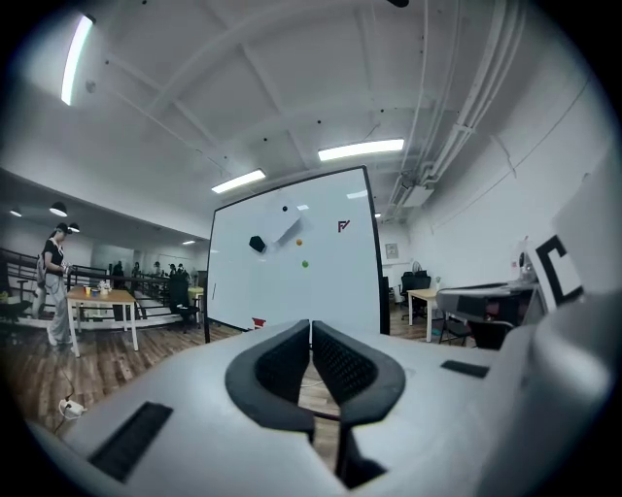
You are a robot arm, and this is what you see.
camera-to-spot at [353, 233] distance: 67 cm
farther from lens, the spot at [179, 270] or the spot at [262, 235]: the spot at [179, 270]
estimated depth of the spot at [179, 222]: 281 cm
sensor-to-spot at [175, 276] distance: 258 cm
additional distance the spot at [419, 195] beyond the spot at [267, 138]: 49 cm
